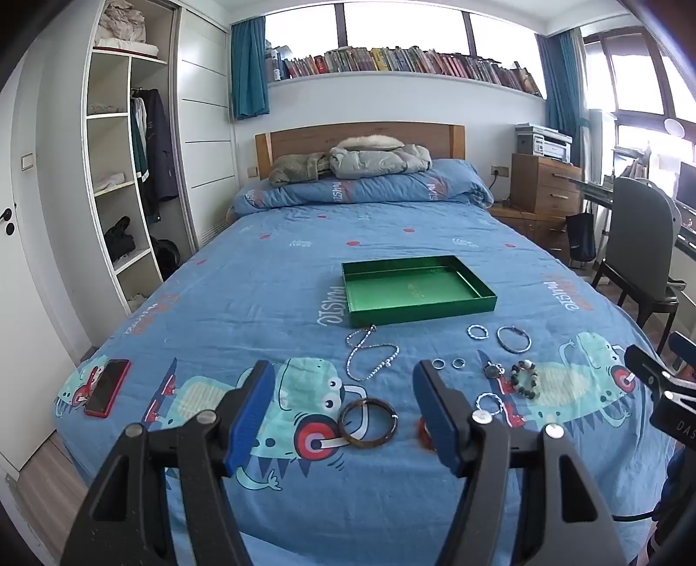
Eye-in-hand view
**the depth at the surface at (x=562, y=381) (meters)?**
0.309 m.

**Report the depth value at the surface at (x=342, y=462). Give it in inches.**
10.8 in.

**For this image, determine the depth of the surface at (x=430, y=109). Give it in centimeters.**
158.0 cm.

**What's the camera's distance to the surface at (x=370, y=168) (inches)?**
54.1 in.

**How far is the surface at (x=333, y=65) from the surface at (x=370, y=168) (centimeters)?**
106.5 cm.

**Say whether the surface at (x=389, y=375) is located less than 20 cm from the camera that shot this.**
No.

